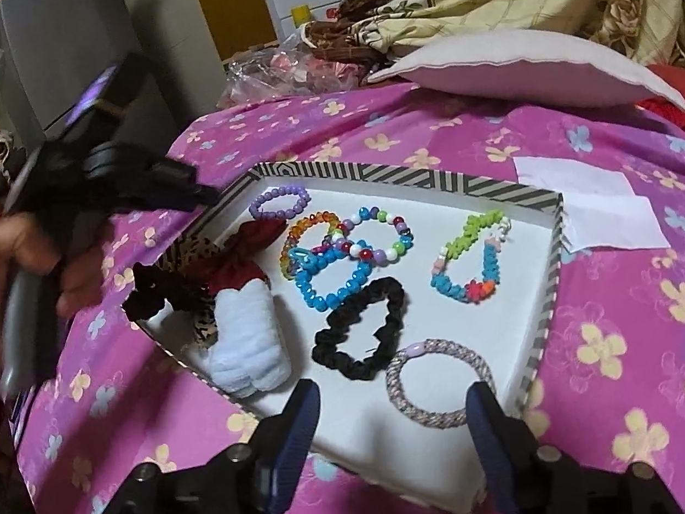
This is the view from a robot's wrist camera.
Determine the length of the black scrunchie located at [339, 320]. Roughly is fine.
3 inches
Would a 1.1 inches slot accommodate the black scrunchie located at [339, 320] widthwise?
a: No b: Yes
a
